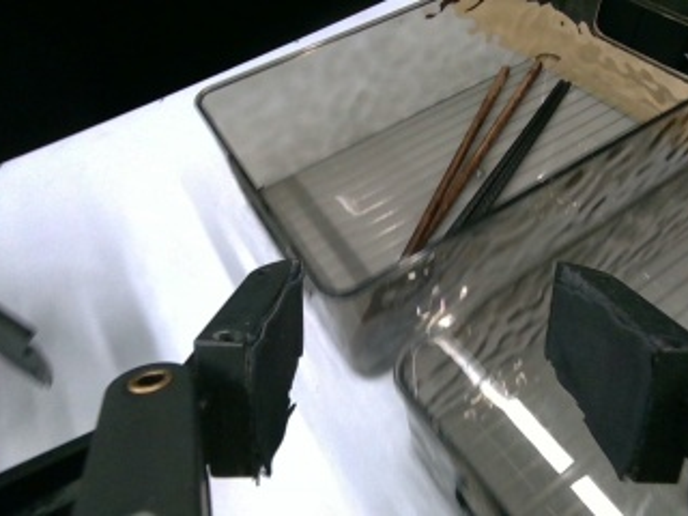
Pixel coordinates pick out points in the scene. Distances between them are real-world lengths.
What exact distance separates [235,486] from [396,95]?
0.805 feet

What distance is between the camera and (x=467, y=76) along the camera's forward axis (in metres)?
0.33

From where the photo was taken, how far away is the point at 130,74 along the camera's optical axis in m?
0.47

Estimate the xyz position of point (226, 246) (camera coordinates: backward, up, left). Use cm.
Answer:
(-28.5, 0.7, 6.9)

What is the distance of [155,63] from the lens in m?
0.48

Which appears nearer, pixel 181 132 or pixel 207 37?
pixel 181 132

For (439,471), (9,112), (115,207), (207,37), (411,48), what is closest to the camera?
(439,471)

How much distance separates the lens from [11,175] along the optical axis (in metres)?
0.36

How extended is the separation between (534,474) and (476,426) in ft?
0.09

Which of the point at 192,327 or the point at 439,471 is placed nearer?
the point at 439,471

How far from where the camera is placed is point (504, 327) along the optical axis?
18.2 cm

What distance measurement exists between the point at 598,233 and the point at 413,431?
98 millimetres

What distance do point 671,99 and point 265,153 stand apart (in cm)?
25.4

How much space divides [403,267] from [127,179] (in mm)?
253

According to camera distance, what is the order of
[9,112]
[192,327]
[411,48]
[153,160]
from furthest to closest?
[9,112]
[153,160]
[411,48]
[192,327]

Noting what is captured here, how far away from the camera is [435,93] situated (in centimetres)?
32.3

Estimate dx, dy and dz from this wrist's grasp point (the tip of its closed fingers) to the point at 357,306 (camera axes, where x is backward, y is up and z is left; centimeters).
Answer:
(-5.1, -0.8, 1.2)

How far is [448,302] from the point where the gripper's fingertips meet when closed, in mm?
92

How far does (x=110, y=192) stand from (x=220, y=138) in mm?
151

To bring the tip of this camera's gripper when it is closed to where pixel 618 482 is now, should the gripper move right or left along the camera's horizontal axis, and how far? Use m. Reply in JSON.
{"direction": "right", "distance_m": 0.090}

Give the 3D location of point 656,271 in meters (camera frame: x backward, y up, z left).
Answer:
(-0.223, -0.007, -0.158)

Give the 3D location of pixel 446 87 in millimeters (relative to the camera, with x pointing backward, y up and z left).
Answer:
(-323, 120, -72)

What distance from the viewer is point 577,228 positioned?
21.8 centimetres

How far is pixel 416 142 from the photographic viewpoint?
12.12 inches

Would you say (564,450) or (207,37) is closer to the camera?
(564,450)

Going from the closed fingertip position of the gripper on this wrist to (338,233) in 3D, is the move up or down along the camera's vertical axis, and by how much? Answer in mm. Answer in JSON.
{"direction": "up", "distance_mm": 23}

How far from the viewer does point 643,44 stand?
277 mm
